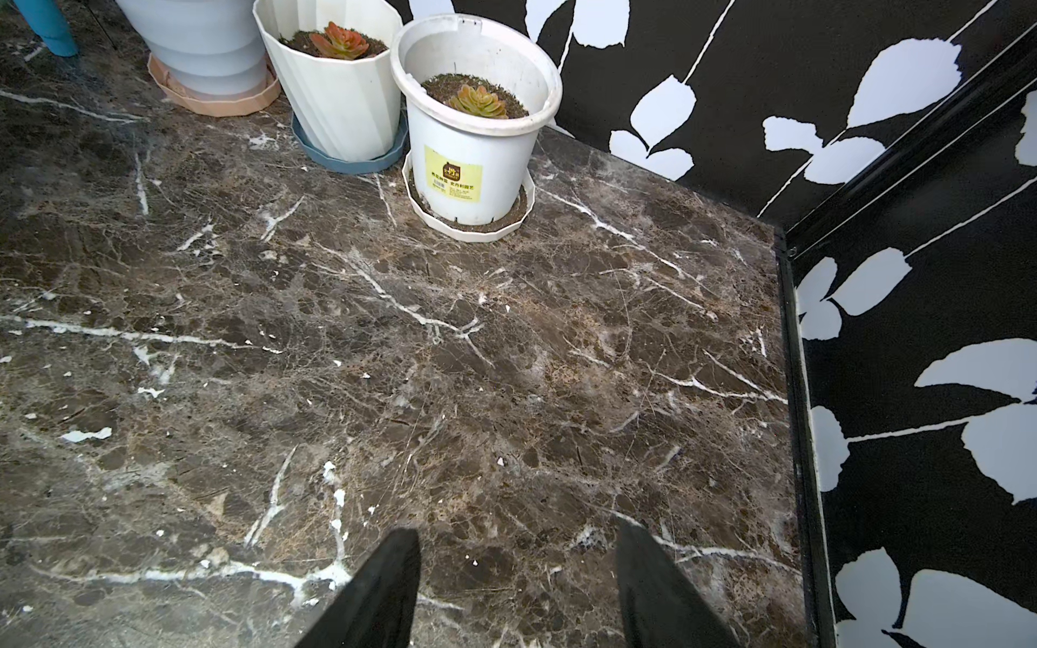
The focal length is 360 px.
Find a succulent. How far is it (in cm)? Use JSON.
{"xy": [477, 102], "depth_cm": 37.5}
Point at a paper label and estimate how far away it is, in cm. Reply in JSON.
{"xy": [455, 179], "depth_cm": 38.6}
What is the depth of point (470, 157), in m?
0.360
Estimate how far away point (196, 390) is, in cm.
31.0
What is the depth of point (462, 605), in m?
0.288
